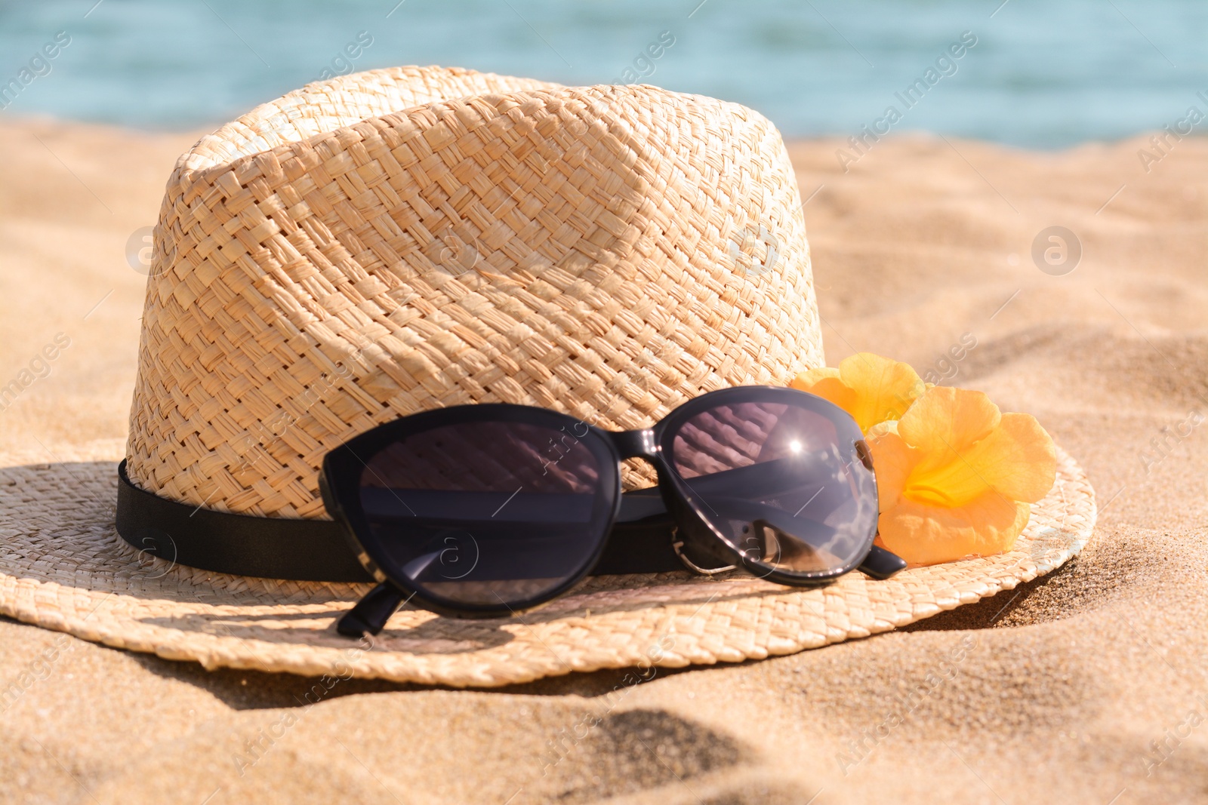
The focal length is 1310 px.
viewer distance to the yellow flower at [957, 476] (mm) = 370
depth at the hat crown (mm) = 360
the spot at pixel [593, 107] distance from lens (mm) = 373
